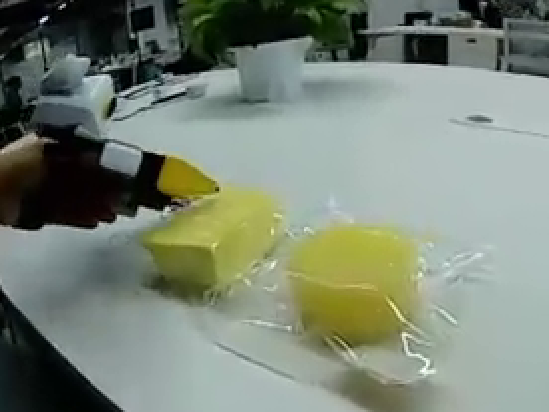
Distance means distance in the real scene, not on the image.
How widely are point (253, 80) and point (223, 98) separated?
0.564ft

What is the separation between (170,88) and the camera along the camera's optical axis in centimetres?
139.7

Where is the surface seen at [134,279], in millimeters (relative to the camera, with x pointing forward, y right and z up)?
(340, -121, -56)

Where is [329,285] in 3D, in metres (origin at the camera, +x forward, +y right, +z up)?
(0.218, 0.029, -0.042)

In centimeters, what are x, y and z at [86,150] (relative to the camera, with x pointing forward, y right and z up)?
(31.8, -15.6, 5.0)

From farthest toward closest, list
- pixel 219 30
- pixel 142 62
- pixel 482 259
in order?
pixel 142 62 > pixel 219 30 > pixel 482 259

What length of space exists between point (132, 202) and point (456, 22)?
12.807 feet

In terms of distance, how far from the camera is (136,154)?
0.33 meters

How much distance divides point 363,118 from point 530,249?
40.6 centimetres

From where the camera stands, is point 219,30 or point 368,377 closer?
point 368,377

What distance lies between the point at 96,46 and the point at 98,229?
694.9 cm

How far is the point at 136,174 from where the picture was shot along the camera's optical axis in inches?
12.99

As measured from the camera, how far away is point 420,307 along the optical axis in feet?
0.79

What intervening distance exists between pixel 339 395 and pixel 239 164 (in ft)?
1.24

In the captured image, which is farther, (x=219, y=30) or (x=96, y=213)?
(x=219, y=30)

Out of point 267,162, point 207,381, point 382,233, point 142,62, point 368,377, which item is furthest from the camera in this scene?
point 142,62

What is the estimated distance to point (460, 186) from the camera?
0.38 m

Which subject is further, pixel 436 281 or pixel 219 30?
pixel 219 30

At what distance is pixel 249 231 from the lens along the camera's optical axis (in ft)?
0.99

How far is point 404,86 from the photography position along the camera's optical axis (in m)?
0.84

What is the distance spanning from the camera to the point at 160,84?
160.0 centimetres

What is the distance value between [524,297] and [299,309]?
14.5 centimetres

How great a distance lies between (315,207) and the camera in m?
0.39
